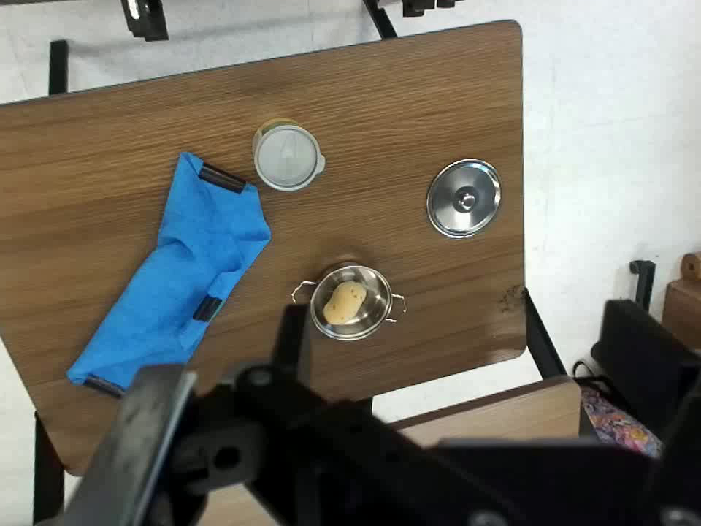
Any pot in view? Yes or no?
yes

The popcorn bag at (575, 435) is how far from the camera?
No popcorn bag in view, so I can't say.

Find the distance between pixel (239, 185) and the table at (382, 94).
Estimated: 18.5 centimeters.

